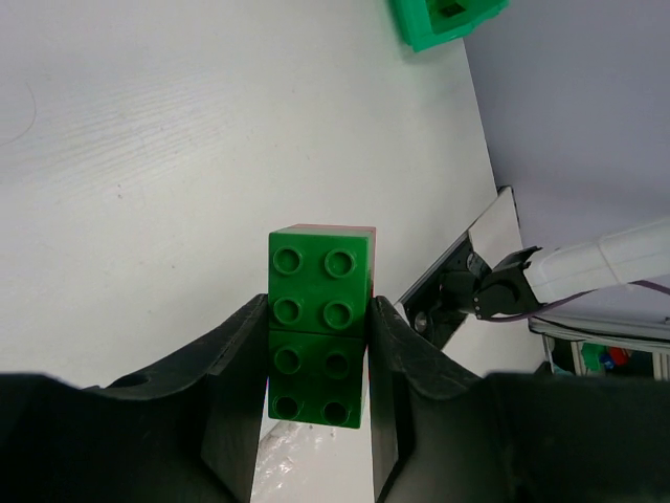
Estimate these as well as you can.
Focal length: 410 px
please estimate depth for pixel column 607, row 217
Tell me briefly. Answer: 69.5 cm or so.
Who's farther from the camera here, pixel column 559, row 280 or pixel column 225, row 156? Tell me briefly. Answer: Pixel column 559, row 280 is further away.
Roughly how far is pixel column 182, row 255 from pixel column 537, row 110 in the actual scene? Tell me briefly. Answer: About 62.8 cm.
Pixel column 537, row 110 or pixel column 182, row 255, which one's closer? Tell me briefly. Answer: It looks like pixel column 182, row 255 is nearer.
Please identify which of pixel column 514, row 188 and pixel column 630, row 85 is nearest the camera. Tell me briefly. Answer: Should be pixel column 630, row 85.
